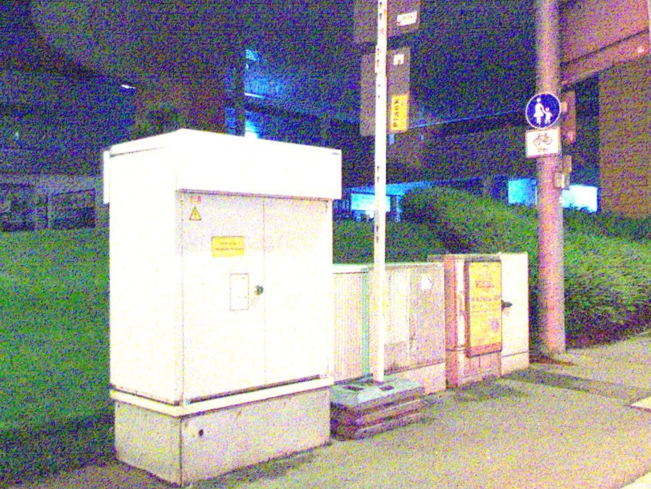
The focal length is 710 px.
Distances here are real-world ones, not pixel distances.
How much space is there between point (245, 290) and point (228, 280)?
15 centimetres

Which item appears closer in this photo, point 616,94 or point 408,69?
point 408,69

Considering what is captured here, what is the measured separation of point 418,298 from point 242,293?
7.92 feet

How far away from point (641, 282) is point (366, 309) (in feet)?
22.0

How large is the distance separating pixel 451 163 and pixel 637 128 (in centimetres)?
2186

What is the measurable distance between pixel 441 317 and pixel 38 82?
48920mm

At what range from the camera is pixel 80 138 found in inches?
2007

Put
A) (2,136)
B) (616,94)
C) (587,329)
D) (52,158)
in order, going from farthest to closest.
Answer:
(2,136)
(52,158)
(616,94)
(587,329)

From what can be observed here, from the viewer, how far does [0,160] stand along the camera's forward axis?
47.1m

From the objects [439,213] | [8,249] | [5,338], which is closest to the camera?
[5,338]

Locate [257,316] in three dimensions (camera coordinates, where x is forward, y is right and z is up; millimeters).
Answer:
(4235, -418, -416)

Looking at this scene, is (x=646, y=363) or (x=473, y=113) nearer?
(x=646, y=363)

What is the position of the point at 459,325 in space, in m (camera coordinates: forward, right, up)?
(6.72, 1.22, -0.73)

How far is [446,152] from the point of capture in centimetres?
4833

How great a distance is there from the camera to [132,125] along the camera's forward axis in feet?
43.2

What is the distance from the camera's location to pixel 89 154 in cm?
5149

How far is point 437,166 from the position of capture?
1919 inches

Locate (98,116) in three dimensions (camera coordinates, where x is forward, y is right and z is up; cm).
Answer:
(5208, -1719, 935)

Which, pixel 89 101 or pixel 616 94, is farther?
pixel 89 101

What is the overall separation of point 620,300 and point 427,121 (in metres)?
52.6

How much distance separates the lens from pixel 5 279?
842 cm

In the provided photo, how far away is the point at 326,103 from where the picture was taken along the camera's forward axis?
174 ft

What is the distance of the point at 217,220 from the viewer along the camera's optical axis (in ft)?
13.3
